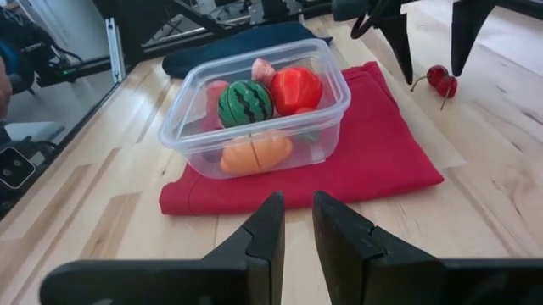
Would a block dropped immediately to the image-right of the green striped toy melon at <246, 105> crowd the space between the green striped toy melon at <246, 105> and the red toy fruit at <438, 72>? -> Yes.
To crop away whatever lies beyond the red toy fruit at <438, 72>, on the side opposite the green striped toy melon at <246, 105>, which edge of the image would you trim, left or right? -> Right.
